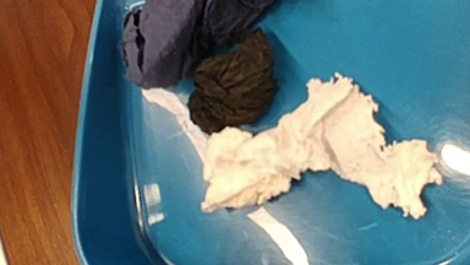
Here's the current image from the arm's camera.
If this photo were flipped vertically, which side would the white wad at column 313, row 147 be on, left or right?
Right.
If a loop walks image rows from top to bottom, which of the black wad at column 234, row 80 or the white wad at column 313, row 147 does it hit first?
The black wad.
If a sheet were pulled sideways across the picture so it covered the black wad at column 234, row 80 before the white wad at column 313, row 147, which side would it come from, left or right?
Left.
